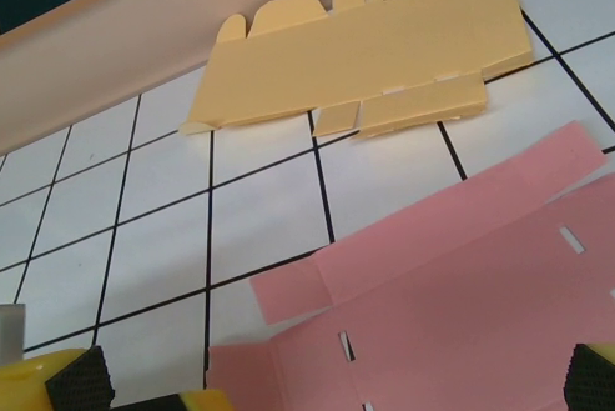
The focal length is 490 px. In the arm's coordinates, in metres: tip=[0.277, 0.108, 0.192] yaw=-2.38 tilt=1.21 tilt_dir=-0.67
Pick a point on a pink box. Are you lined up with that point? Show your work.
Pink box: pixel (488, 286)
Where the gripper would land if lowered straight down: below the image
Offset right in the image: about 0.025 m
Offset up in the image: about 0.110 m
Image right, in the arm's axes = (cos(yaw), sin(yaw)) = (cos(-2.38), sin(-2.38)) = (-0.724, -0.690)
Image up, in the arm's axes = (-sin(yaw), cos(yaw)) = (0.690, -0.724)
Move = offset right * image right + offset up * image up = 0.025 * (-0.724, -0.690) + 0.110 * (0.690, -0.724) = (0.058, -0.097) m
Target = tip + move = (0.277, 0.108) + (0.058, -0.097) = (0.335, 0.011) m
Length of the move = sqrt(0.058^2 + (-0.097)^2) = 0.113 m
Lined up (within 0.02 m)? 0.113 >= 0.02, so no
